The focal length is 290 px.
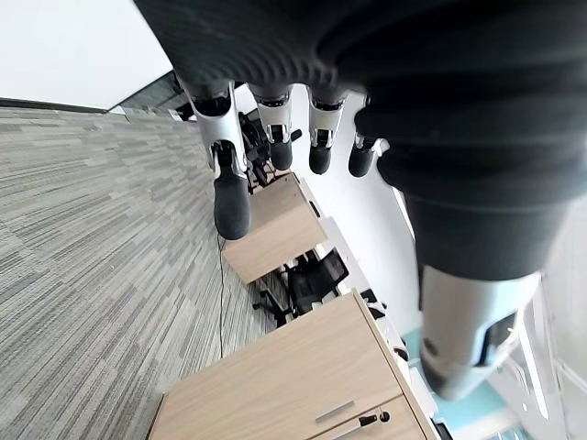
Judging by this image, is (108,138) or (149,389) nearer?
(149,389)

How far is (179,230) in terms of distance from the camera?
1.609m

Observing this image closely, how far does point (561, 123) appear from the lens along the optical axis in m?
0.040

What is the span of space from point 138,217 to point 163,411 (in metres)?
0.845

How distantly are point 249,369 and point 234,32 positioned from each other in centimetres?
90.8

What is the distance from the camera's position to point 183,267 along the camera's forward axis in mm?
1468

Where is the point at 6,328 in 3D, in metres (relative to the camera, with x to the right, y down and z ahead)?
(-0.679, 0.213, 0.649)

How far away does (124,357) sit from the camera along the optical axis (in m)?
0.898

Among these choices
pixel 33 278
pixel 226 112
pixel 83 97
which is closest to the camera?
pixel 226 112

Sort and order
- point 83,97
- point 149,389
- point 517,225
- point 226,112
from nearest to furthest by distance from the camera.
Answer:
point 517,225 → point 226,112 → point 149,389 → point 83,97

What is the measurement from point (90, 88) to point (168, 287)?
884 mm

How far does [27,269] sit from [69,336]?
0.211 metres

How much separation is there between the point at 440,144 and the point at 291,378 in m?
0.799

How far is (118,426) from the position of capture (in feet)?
2.554

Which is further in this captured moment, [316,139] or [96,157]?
[96,157]

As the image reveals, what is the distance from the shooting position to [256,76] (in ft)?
0.249

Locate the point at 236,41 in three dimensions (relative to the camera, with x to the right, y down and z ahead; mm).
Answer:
(-14, -44, 64)

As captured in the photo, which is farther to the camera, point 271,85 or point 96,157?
point 96,157

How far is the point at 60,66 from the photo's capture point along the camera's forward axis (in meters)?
0.915

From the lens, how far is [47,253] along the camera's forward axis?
83.5 centimetres

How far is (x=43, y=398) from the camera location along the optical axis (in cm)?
64.9

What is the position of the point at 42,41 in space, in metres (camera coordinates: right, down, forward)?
(-0.706, -0.534, 0.763)

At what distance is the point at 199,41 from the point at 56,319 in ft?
3.218
